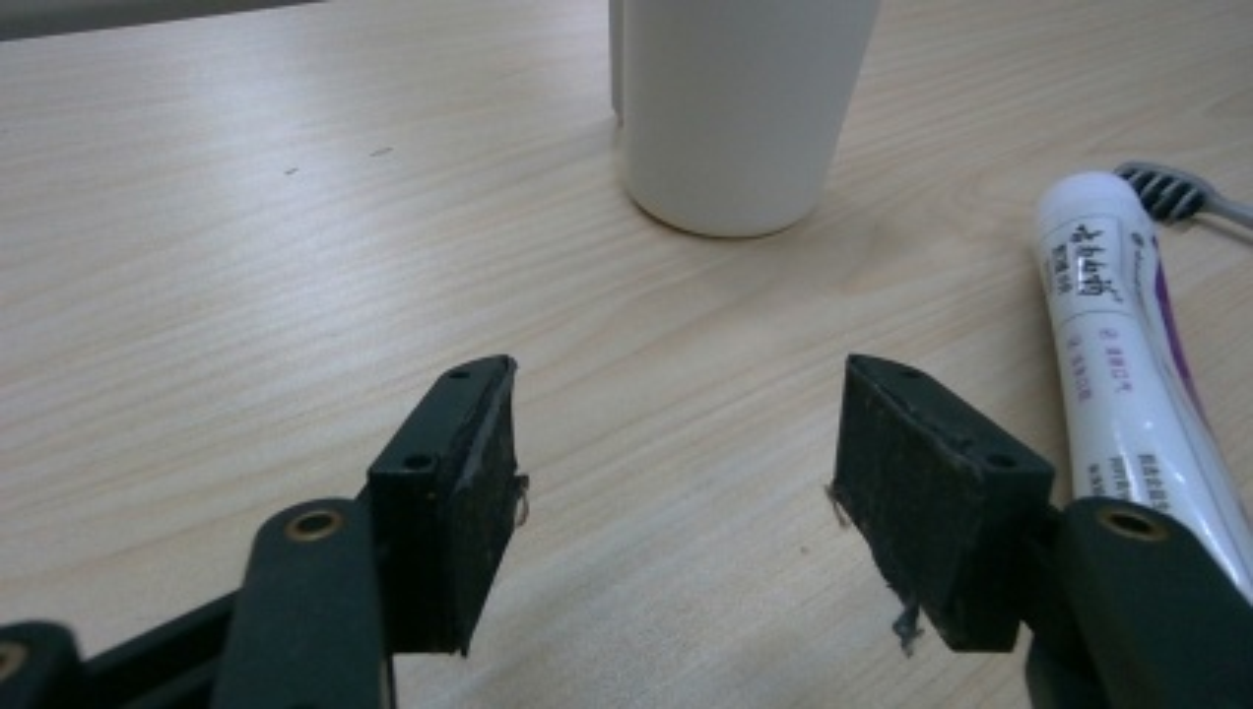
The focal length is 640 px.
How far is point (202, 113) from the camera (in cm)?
25.4
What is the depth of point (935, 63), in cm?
33.7
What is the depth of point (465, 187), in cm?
22.0
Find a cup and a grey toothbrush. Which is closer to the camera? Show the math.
Cup: at (737, 69), depth: about 16.5 cm
Grey toothbrush: at (1177, 196), depth: about 22.4 cm
Depths: 16.5 < 22.4
Closer to the camera: cup
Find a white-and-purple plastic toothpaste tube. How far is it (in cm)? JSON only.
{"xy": [1145, 459], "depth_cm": 11.3}
